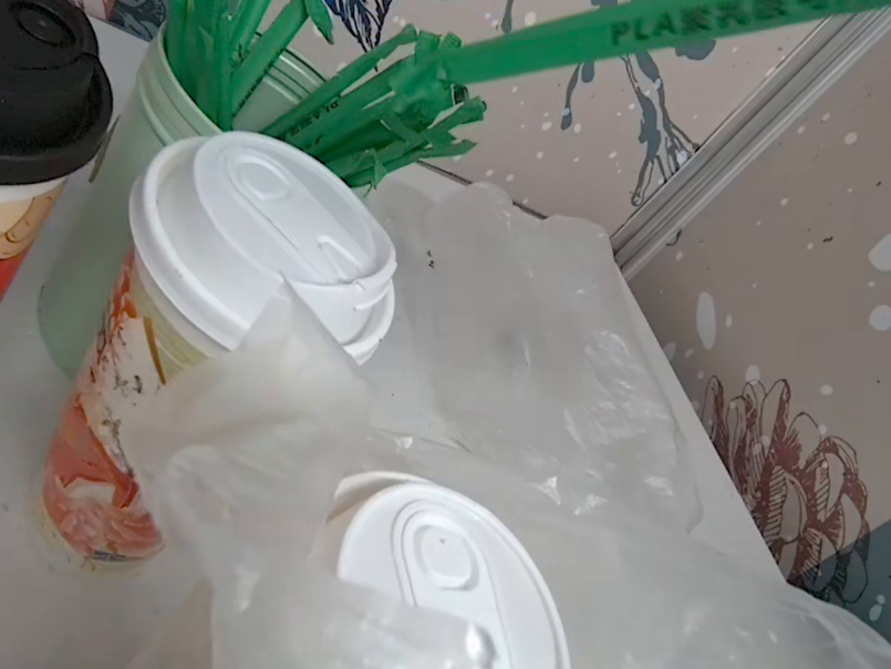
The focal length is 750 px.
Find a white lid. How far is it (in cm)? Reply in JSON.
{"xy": [245, 217], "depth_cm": 22.0}
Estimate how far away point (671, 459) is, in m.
0.624
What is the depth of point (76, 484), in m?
0.277
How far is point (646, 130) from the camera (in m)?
0.871
